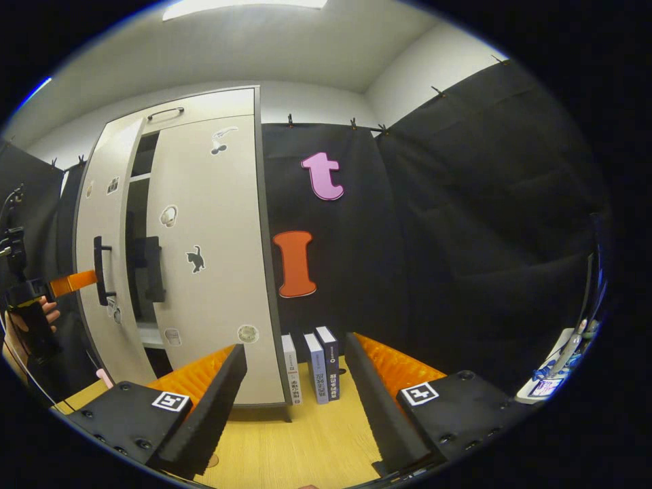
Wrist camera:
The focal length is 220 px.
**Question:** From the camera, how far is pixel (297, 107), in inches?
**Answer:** 52.4 inches

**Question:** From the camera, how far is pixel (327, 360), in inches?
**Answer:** 23.5 inches

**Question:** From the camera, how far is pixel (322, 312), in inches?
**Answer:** 36.4 inches

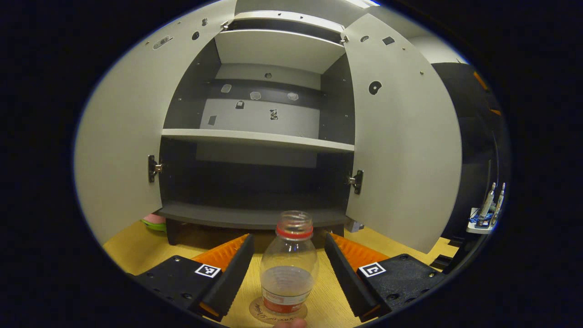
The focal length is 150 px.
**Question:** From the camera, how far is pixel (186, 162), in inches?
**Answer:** 15.5 inches

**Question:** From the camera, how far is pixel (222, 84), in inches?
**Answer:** 19.0 inches

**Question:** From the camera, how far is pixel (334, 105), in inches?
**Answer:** 18.2 inches

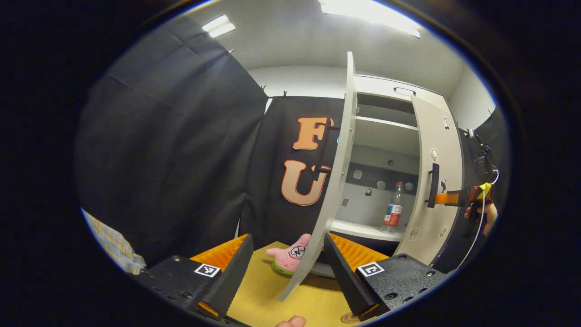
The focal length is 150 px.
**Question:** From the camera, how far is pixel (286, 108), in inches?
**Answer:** 43.5 inches

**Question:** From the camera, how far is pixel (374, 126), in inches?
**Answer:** 19.7 inches

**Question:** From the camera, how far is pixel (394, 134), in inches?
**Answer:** 19.3 inches

